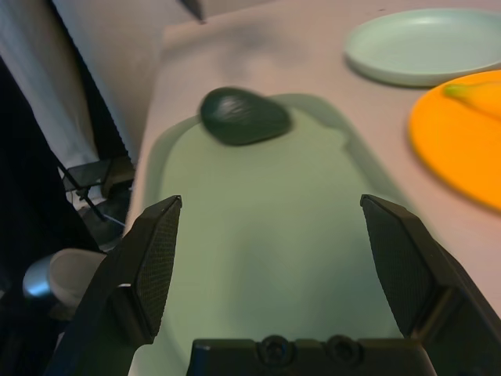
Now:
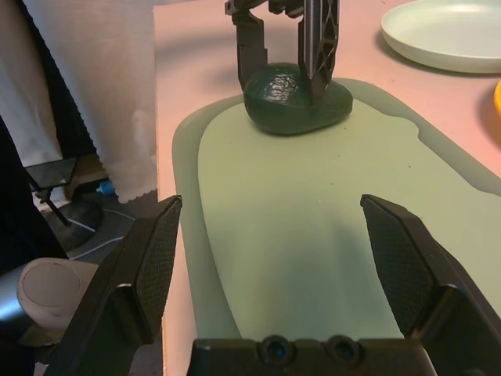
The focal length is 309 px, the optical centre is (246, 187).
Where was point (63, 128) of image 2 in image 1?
[99, 133]
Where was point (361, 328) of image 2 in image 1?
[243, 298]
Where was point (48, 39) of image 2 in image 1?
[85, 57]
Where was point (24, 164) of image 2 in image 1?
[66, 166]
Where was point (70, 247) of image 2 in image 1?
[104, 241]
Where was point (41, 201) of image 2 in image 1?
[80, 198]
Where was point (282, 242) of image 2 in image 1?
[207, 233]
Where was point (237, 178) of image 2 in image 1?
[189, 183]
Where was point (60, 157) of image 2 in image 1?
[97, 159]
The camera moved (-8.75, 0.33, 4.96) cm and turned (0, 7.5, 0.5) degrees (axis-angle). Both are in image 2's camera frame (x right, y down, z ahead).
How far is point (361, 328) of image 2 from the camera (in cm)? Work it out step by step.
Match in image 1: (243, 298)
Lens distortion: small
With the camera's turn undone = (243, 298) rotated by (0, -7.5, -0.5) degrees = (203, 299)
Shift in x = 203 - 361 = -158 px
Pixels from centre = 203 - 246 = -43 px
Depth = (focal length * move right - pixels from centre * move ahead) / shift = (309 * (-8.75) - (-43) * 4.96) / (-158) = (-2703.75 - (-213.28)) / (-158) = -2490.47 / (-158) = 15.8 cm
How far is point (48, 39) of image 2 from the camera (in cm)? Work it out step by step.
Match in image 1: (85, 57)
Lens distortion: small
With the camera's turn undone = (85, 57) rotated by (0, -7.5, -0.5) degrees = (28, 48)
Shift in x = 28 - 48 = -20 px
Pixels from centre = 28 - 246 = -218 px
Depth = (focal length * move right - pixels from centre * move ahead) / shift = (309 * (-8.75) - (-218) * 4.96) / (-20) = (-2703.75 - (-1081.28)) / (-20) = -1622.47 / (-20) = 81.1 cm
